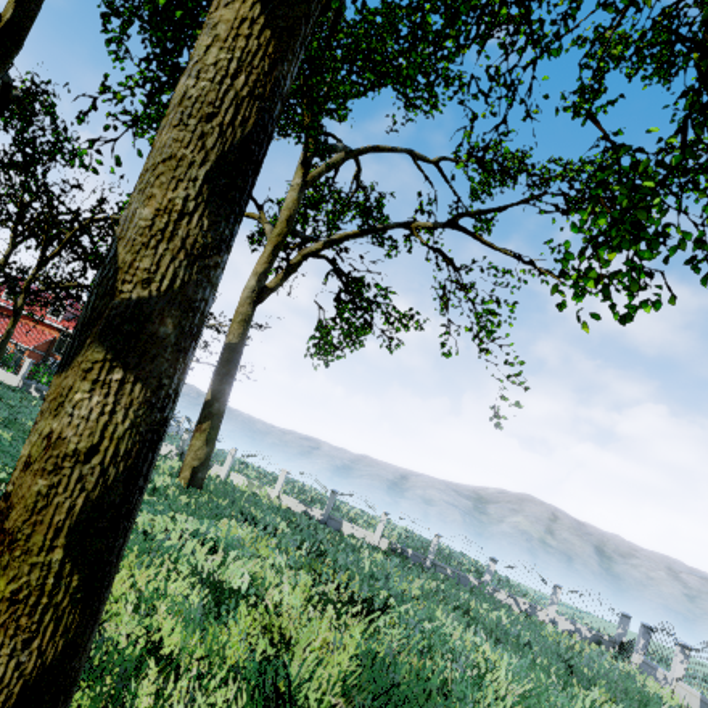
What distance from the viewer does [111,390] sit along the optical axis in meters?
3.23

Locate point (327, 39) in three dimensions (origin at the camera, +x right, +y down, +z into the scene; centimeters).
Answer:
(-80, -864, 1426)

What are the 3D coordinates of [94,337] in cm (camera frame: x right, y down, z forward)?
(-173, -11, 326)

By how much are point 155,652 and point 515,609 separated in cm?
2481

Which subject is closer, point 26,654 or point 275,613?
point 26,654

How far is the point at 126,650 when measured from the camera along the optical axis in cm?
606

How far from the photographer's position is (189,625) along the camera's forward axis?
7.48m

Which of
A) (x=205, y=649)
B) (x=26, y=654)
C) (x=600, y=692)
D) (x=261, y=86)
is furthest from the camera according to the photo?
(x=600, y=692)

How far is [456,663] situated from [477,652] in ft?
11.7

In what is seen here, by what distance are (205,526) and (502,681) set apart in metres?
8.57

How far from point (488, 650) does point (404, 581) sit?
5.02 meters

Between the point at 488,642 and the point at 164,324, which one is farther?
the point at 488,642

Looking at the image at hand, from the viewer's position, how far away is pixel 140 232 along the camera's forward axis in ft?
11.0

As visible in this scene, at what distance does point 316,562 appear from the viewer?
15967mm

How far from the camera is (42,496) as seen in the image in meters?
3.09

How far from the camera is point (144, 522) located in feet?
43.6

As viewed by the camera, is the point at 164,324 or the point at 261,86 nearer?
the point at 164,324

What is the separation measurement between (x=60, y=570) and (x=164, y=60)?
13309mm

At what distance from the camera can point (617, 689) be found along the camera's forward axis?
17.9 meters

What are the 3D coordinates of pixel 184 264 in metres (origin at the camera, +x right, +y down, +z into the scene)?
(-1.17, -0.61, 3.41)

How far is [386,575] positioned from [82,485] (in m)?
18.1

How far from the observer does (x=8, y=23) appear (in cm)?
957

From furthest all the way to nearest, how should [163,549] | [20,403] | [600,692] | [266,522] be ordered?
[20,403] → [266,522] → [600,692] → [163,549]
